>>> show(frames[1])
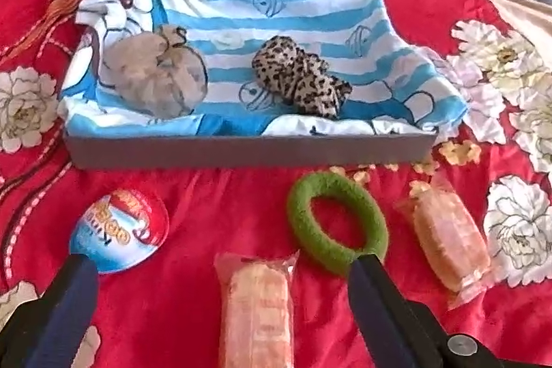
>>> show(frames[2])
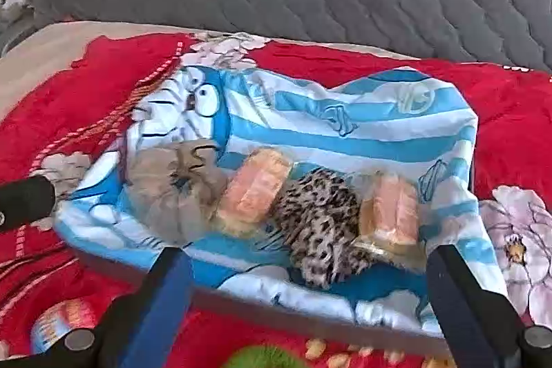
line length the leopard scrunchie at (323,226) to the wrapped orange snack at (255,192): 2.9 inches
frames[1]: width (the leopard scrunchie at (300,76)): 2.0 inches
